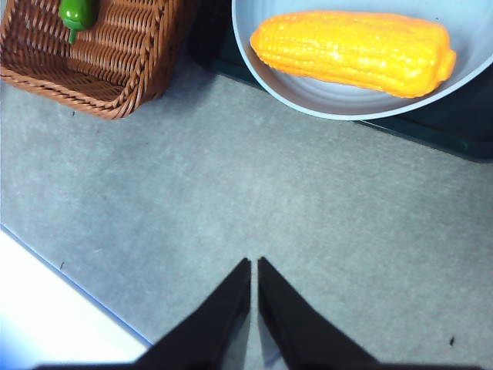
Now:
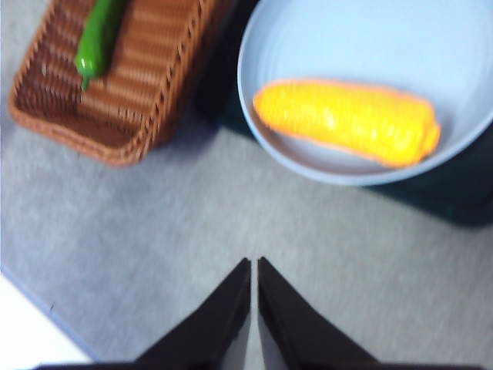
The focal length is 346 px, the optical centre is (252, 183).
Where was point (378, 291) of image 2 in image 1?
[389, 232]
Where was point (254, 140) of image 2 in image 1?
[254, 84]
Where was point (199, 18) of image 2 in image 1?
out of view
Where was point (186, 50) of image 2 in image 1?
out of view
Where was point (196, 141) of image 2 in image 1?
[192, 89]
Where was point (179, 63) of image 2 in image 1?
[167, 3]
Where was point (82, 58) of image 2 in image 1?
[67, 9]
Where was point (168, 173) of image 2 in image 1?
[166, 126]
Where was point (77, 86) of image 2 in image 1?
[64, 39]
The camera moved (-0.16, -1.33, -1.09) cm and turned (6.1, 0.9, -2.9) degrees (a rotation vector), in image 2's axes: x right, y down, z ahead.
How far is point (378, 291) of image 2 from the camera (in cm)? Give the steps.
Match in image 1: (389, 232)
Lens distortion: small
Corrected for the turn = (389, 232) rotated by (-6.1, -0.9, 2.9) degrees = (382, 277)
Parallax in y = 277 - 291 = -14 px
Pixels from centre = 277 - 183 = 94 px
Depth = (focal length · move down - pixels from centre · move ahead) / parallax = (346 · (-1.33) - 94 · (-1.09)) / (-14) = (-460.18 - (-102.46)) / (-14) = -357.72 / (-14) = 25.6 cm
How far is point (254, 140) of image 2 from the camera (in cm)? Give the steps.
Match in image 1: (254, 84)
Lens distortion: small
Corrected for the turn = (254, 84) rotated by (-6.1, -0.9, 2.9) degrees = (253, 123)
Parallax in y = 123 - 140 = -17 px
Pixels from centre = 123 - 183 = -60 px
Depth = (focal length · move down - pixels from centre · move ahead) / parallax = (346 · (-1.33) - (-60) · (-1.09)) / (-17) = (-460.18 - 65.4) / (-17) = -525.58 / (-17) = 30.9 cm
